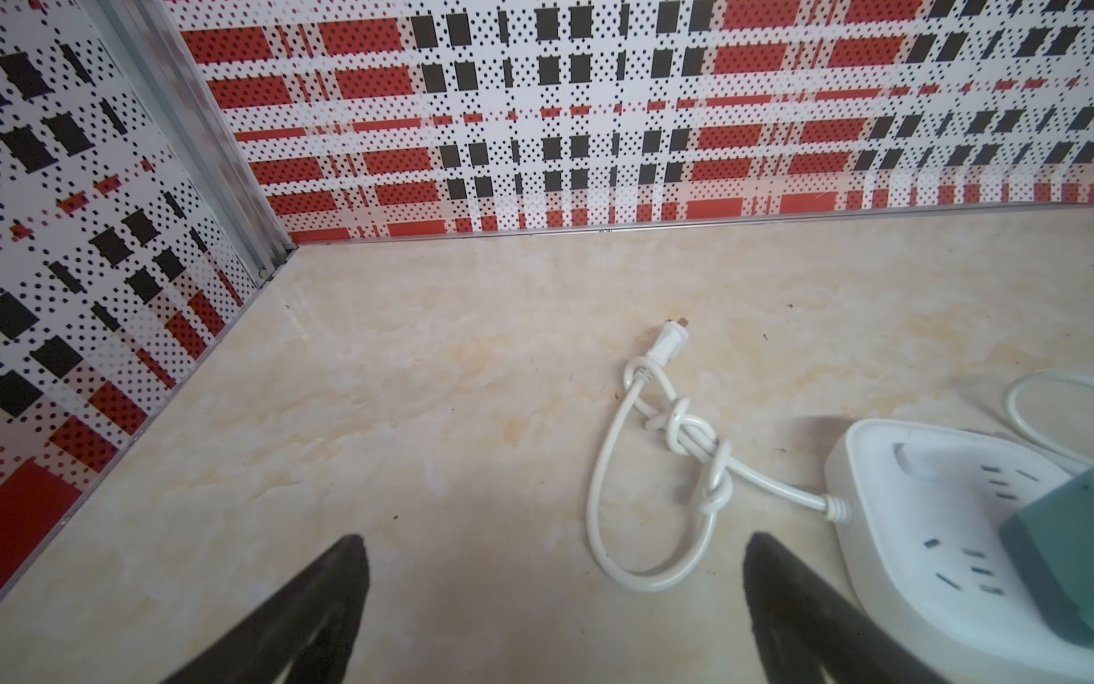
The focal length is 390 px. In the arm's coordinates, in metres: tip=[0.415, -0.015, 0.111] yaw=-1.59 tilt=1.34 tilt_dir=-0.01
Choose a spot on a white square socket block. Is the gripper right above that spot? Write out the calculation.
White square socket block: at (899, 515)
Where the gripper would land: (567, 671)
Offset right in the image ≈ 0.151 m
Offset up in the image ≈ 0.043 m
Image right, in the arm's axes = (cos(yaw), sin(yaw)) = (cos(-1.59), sin(-1.59)) = (-0.019, -1.000)
Image up, in the arm's axes = (-sin(yaw), cos(yaw)) = (1.000, -0.019)
Move = offset right × image right + offset up × image up = 0.151 × (-0.019, -1.000) + 0.043 × (1.000, -0.019) = (0.040, -0.152) m
New position = tip + move = (0.415, -0.015) + (0.040, -0.152) = (0.455, -0.167) m
Length of the move = √(0.040² + (-0.152)²) = 0.157 m
Lined up (within 0.02 m)? 0.157 ≥ 0.02, so no
